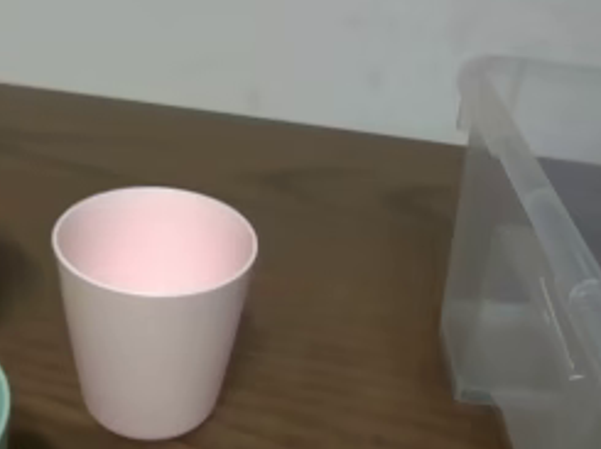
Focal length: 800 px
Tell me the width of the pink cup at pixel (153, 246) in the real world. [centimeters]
6.7 centimeters.
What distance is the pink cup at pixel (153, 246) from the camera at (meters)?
0.342 meters.
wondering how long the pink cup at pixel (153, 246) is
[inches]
4.0 inches.
